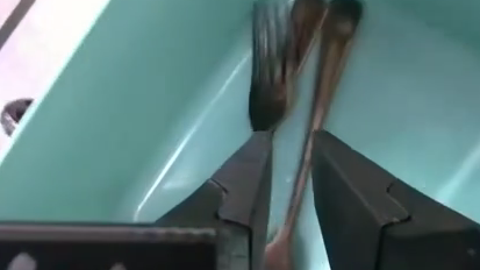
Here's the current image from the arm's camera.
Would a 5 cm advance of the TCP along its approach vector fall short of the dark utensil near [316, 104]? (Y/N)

Y

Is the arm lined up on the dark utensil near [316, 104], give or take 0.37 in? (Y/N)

N

